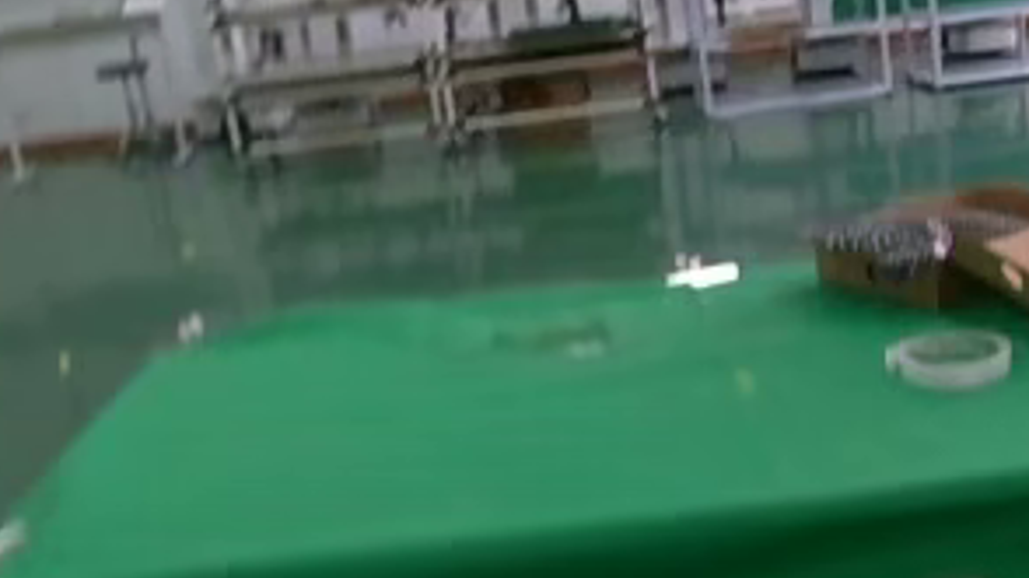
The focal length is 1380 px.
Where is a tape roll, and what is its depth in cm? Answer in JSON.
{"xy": [943, 359], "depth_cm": 107.7}
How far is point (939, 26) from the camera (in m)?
6.58
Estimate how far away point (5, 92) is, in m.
6.80
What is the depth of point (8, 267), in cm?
501.5
